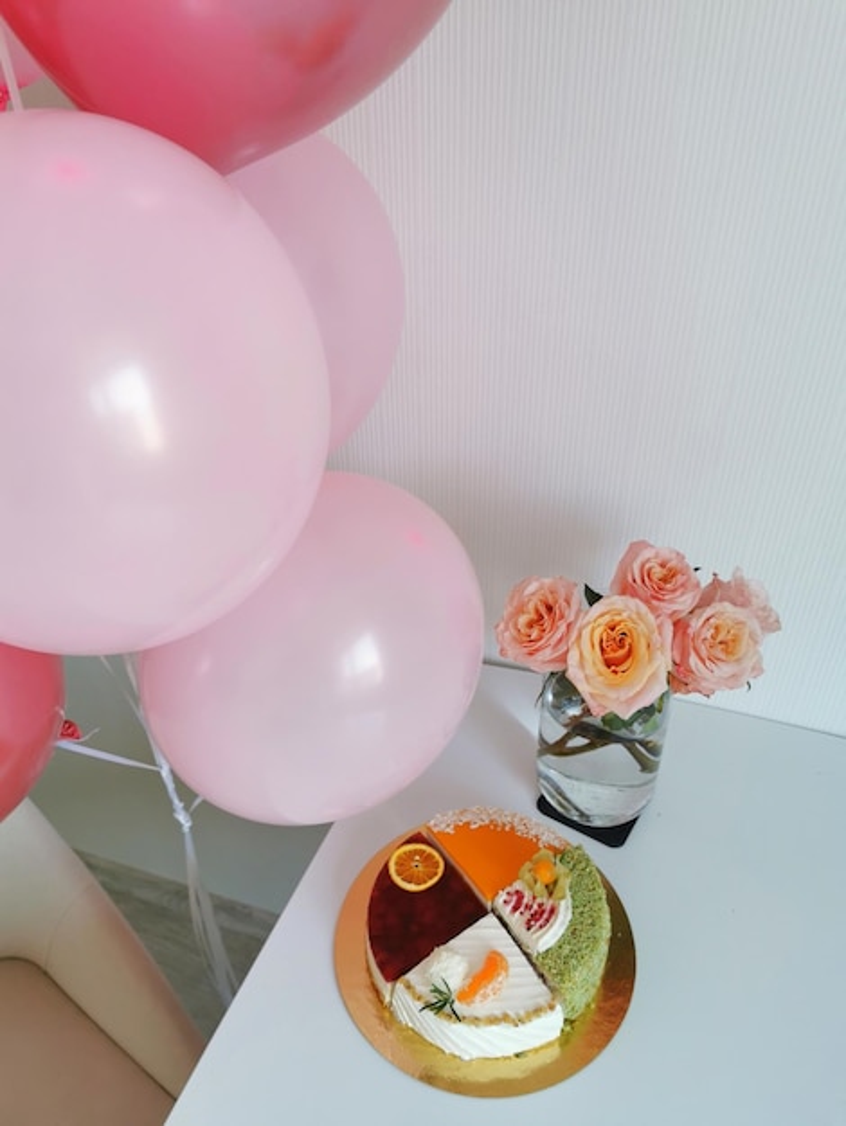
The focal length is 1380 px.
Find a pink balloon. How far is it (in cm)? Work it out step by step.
Pixel: (328, 664)
Opposite edges: (202, 794), (454, 535)
Span in pixels = sqrt((454 - 202)^2 + (794 - 535)^2) = 361 px
Physical span: about 26.7 cm
Depth = focal length * physical span / span in pixels = 1380 * 26.7 / 361 = 102.1 cm
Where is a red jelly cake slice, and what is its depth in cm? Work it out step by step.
Pixel: (416, 909)
Opposite edges: (378, 988), (441, 849)
Span in pixels = sqrt((441 - 378)^2 + (988 - 849)^2) = 153 px
Physical span: about 13.0 cm
Depth = focal length * physical span / span in pixels = 1380 * 13.0 / 153 = 117.3 cm
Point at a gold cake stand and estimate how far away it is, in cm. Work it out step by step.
Pixel: (479, 1071)
Opposite edges: (339, 981), (612, 1035)
Span in pixels = sqrt((612 - 339)^2 + (1035 - 981)^2) = 278 px
Physical span: about 22.6 cm
Depth = focal length * physical span / span in pixels = 1380 * 22.6 / 278 = 112.2 cm
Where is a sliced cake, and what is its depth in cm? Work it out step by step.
Pixel: (486, 932)
Opposite edges: (458, 812), (515, 1053)
Span in pixels = sqrt((515 - 458)^2 + (1053 - 812)^2) = 248 px
Physical span: about 20.6 cm
Depth = focal length * physical span / span in pixels = 1380 * 20.6 / 248 = 114.6 cm
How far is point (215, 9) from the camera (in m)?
0.800
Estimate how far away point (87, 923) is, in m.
1.413
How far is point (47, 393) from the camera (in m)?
0.777
